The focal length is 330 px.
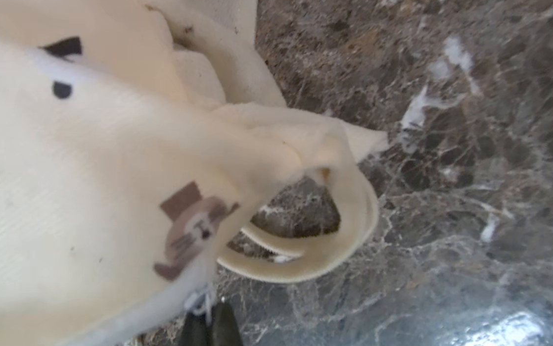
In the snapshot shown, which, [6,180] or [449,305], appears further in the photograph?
[449,305]

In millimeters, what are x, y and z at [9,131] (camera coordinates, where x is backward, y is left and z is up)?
(-74, 69, 10)

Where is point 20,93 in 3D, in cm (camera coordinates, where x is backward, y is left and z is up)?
(-7.4, 6.7, 1.9)

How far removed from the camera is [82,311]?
7.2cm

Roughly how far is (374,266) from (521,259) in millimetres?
57

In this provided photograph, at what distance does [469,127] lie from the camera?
0.170 m

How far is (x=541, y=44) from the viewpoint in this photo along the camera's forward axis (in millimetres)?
164

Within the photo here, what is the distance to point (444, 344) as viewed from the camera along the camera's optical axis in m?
0.176

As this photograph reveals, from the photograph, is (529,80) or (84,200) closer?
(84,200)

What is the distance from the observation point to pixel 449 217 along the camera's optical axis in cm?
17.3

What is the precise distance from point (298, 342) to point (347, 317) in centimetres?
2.9

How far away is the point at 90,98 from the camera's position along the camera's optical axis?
76 mm

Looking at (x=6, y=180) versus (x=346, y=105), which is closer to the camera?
(x=6, y=180)

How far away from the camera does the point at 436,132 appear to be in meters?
0.173

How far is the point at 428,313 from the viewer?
17.6 cm

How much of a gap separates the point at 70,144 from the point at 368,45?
151mm

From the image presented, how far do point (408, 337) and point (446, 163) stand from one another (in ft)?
0.252

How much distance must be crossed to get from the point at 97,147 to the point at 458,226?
0.159 m

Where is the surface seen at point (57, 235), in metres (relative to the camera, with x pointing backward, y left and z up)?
(-0.072, 0.053, -0.014)

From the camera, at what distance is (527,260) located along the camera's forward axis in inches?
6.64

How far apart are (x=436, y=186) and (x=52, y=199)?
0.528ft
